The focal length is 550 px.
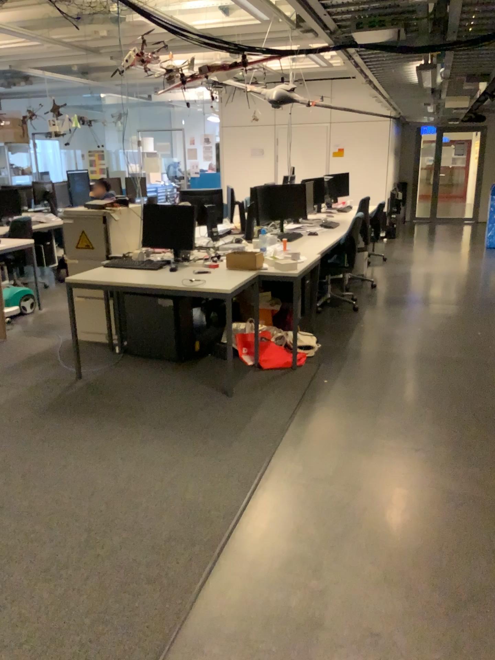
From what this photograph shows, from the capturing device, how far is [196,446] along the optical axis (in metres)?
3.00

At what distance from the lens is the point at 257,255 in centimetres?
422

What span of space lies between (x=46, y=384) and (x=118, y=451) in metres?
1.17

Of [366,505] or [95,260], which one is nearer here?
[366,505]

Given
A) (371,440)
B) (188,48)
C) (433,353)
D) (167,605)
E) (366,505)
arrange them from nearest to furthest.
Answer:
1. (167,605)
2. (366,505)
3. (371,440)
4. (188,48)
5. (433,353)

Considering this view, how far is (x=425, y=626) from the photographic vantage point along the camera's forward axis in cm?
183

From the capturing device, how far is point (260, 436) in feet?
10.2

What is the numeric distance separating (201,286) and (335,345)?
56.6 inches

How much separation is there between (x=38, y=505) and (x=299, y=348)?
224cm

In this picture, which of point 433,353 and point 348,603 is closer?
point 348,603

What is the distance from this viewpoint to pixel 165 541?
7.36 ft

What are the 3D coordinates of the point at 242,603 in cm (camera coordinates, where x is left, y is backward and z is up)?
(1, -193, -98)

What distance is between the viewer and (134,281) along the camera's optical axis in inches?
147

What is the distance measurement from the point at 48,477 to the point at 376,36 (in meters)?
2.83

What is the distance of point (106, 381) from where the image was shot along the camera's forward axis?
3.88 metres

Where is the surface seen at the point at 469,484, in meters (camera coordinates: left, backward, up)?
(-1.05, -2.60, -0.76)

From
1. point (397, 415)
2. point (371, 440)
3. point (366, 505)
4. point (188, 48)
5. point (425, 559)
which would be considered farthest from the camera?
point (188, 48)

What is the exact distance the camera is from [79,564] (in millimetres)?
2119

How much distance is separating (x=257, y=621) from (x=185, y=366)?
2.45 meters

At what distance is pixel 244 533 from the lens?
7.53ft

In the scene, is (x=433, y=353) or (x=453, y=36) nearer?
(x=453, y=36)

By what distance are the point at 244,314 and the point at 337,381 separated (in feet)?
2.78

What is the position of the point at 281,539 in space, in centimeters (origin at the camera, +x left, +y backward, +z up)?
(-14, -226, -88)
